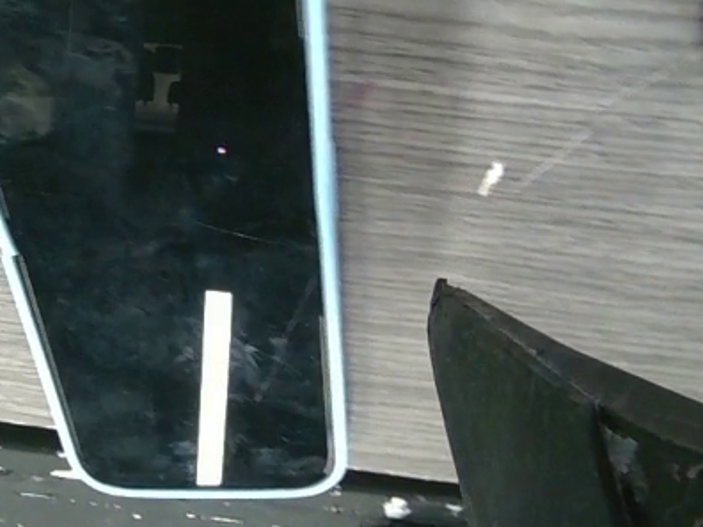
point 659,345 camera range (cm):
20.2
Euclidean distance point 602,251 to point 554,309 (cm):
1.8
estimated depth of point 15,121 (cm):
14.8
